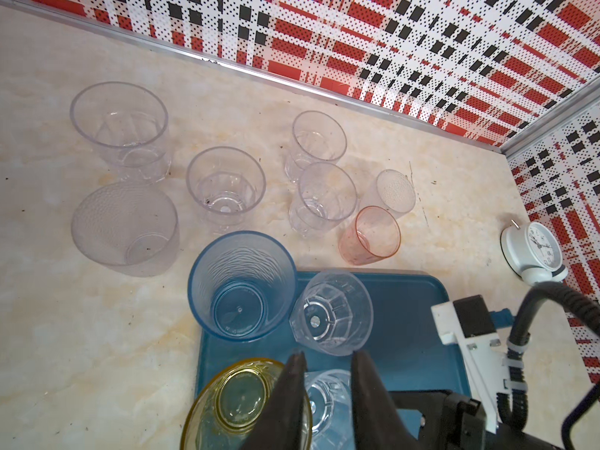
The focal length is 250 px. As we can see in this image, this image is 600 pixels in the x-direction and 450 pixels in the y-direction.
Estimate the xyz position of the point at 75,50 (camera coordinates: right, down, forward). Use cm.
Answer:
(-32.6, -24.0, 40.6)

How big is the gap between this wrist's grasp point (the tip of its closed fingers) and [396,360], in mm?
330

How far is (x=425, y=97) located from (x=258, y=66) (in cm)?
40.0

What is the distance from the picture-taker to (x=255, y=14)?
452 mm

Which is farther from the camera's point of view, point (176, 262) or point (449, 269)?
point (449, 269)

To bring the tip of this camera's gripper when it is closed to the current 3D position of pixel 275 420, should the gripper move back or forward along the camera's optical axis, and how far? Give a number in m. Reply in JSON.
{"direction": "back", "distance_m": 0.031}

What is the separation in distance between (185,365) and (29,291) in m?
0.169

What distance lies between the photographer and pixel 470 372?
0.197 metres

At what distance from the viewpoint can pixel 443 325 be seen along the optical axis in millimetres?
214

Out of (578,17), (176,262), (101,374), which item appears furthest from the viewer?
(578,17)

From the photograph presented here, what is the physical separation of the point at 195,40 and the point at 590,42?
782 mm

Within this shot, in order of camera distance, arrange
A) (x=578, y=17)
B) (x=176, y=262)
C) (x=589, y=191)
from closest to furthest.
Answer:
(x=176, y=262)
(x=578, y=17)
(x=589, y=191)

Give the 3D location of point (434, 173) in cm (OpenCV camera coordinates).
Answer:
(30.7, -11.1, 54.3)

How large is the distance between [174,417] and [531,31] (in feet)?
2.653

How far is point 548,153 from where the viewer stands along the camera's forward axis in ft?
2.003

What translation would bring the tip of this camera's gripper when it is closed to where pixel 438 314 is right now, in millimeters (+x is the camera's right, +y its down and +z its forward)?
(117, 27, 124)

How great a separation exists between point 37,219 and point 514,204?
2.909 feet

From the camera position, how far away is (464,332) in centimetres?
20.5

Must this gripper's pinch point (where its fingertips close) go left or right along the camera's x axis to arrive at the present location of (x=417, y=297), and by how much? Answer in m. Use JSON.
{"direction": "right", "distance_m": 0.190}

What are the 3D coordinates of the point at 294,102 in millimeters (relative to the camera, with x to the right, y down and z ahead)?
(-8, -225, 497)

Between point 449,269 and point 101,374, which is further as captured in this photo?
point 449,269

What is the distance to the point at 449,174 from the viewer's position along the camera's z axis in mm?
557

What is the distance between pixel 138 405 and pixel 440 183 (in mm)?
604

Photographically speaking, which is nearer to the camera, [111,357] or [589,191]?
[111,357]

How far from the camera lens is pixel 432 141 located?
583 mm

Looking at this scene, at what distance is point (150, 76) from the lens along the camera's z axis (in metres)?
0.427

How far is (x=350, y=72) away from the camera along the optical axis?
0.544m
